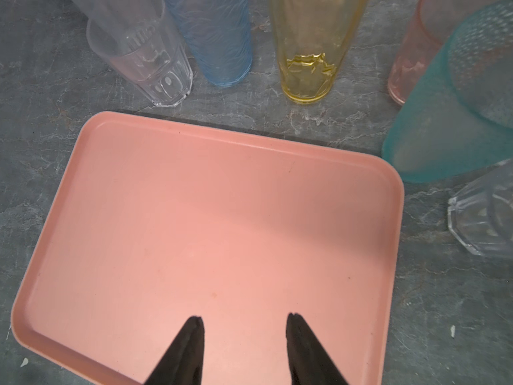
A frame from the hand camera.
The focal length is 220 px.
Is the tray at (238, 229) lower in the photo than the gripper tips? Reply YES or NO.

NO

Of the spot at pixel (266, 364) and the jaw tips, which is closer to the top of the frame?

the jaw tips

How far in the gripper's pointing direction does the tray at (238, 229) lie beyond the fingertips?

5.5 in

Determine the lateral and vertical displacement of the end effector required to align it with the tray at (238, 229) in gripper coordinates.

left 0.1 in / down 1.9 in

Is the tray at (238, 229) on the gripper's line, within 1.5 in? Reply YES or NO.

NO

